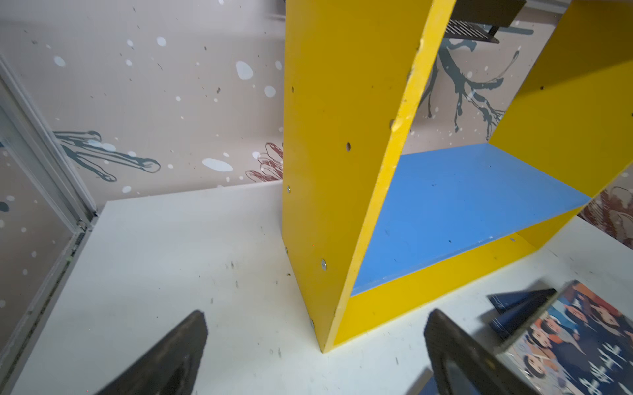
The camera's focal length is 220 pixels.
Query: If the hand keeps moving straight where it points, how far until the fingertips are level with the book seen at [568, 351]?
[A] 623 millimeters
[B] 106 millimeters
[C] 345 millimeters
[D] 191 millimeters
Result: [B] 106 millimeters
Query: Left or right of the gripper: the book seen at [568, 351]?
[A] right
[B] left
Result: [A] right
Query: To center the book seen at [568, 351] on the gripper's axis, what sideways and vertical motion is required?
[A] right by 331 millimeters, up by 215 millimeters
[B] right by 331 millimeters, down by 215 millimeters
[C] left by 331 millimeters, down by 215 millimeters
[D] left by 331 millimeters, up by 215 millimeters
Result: [B] right by 331 millimeters, down by 215 millimeters
